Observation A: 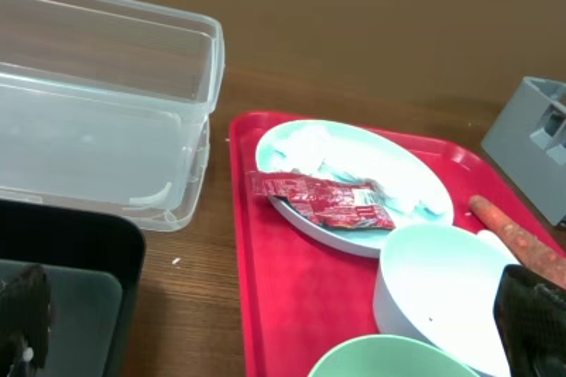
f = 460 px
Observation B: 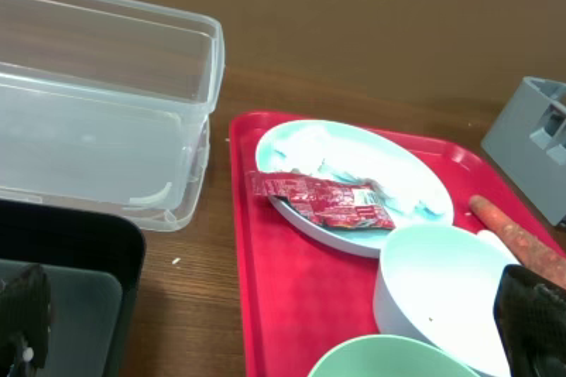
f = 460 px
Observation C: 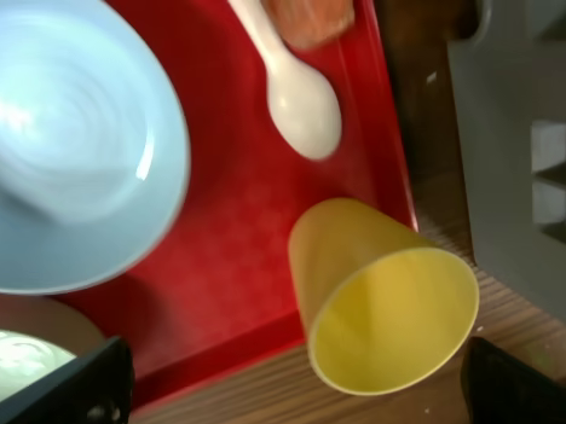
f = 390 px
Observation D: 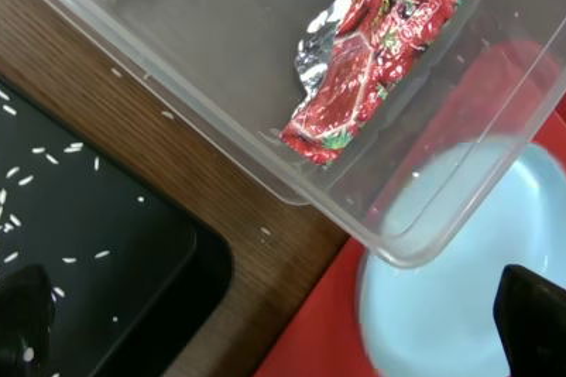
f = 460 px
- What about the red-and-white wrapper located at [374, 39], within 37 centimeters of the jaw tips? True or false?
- True
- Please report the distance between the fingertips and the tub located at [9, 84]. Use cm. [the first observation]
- 23.5 centimeters
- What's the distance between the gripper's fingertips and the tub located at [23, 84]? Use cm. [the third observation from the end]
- 23.1 centimeters
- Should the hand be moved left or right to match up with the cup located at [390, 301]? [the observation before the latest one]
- Right
